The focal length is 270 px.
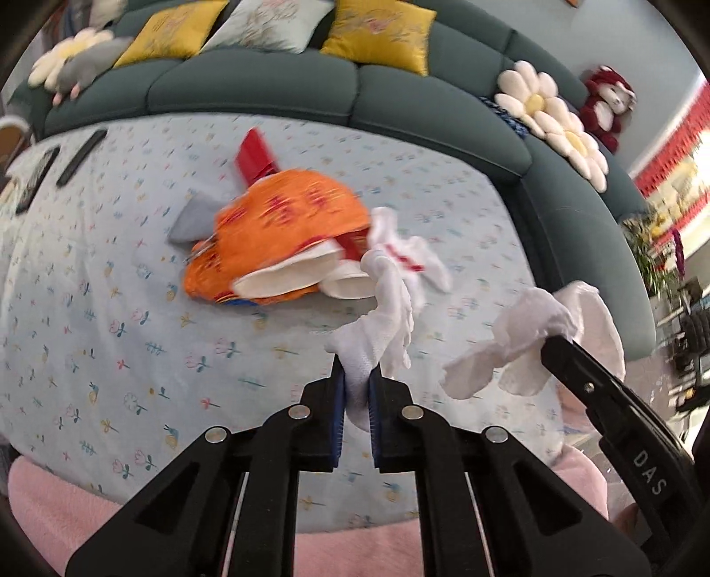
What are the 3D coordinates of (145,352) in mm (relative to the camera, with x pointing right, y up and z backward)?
(-190, -58, -189)

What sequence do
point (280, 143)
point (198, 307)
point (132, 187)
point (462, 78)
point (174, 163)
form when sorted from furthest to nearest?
point (462, 78) → point (280, 143) → point (174, 163) → point (132, 187) → point (198, 307)

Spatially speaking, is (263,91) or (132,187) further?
(263,91)

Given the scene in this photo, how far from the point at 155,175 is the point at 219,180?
10.4cm

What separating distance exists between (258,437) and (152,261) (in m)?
0.257

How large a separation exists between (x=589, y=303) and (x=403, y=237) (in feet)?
1.338

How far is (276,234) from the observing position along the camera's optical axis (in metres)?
0.196

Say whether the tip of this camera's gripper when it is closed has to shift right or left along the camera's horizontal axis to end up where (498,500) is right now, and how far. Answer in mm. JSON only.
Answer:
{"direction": "right", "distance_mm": 34}

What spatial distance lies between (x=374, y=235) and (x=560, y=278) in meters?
0.716

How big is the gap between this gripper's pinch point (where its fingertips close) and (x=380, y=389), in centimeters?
4.0

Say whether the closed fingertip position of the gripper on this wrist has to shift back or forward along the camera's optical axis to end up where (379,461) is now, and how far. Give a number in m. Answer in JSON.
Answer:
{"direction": "back", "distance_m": 0.066}

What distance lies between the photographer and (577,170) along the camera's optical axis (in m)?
0.886

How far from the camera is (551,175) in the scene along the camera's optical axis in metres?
0.764

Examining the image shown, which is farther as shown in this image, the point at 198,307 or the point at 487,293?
the point at 487,293

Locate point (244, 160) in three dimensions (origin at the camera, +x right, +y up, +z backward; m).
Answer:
(-0.145, 0.168, -0.308)

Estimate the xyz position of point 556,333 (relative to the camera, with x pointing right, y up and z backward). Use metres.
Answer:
(0.106, -0.024, -0.115)

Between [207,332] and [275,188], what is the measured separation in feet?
0.455

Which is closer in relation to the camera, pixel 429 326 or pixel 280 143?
pixel 429 326

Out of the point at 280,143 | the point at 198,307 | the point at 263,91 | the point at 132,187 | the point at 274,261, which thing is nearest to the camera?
the point at 274,261

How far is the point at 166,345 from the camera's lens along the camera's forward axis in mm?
198

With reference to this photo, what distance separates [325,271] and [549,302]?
16.4 centimetres

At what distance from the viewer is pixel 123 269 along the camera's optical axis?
213mm

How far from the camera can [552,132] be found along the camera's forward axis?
92.6 centimetres

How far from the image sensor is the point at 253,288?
20.4 cm

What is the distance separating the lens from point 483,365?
0.121 m

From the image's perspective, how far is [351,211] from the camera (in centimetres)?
24.2

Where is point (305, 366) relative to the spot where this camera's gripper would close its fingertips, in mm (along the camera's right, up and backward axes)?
(-43, -33, -97)
